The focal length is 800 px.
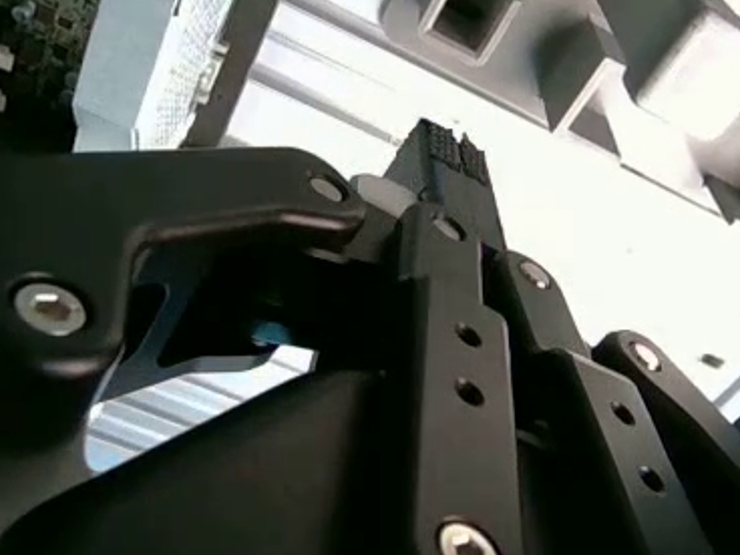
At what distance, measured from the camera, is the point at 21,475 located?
0.07m

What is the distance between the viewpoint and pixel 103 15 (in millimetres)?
184

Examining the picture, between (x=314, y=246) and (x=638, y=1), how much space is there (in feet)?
0.61

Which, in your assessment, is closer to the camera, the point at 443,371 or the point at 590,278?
the point at 443,371

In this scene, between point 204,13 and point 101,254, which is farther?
point 204,13

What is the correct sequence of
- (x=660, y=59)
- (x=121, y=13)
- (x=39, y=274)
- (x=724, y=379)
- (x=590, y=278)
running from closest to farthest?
(x=39, y=274) < (x=121, y=13) < (x=660, y=59) < (x=590, y=278) < (x=724, y=379)

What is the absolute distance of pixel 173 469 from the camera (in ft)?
0.23

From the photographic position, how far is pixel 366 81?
0.37 metres

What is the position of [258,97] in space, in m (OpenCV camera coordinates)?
(-0.052, -0.083, 0.375)

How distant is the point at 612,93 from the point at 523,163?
52 mm

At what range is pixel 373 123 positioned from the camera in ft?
1.24

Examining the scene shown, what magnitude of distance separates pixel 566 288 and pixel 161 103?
267mm

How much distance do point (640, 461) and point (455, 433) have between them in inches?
1.09

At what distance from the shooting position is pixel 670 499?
90mm

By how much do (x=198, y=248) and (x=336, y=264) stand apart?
0.079 ft

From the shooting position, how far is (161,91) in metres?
0.21

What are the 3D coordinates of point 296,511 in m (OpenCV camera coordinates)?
(-0.007, 0.022, 0.073)

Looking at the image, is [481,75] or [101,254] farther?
[481,75]

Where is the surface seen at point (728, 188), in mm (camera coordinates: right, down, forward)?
(170, -42, 378)

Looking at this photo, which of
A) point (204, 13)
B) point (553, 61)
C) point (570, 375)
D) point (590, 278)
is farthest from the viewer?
point (590, 278)

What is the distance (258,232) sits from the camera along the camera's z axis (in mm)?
107

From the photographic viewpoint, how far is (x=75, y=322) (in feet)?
0.25

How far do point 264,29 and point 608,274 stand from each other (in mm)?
215
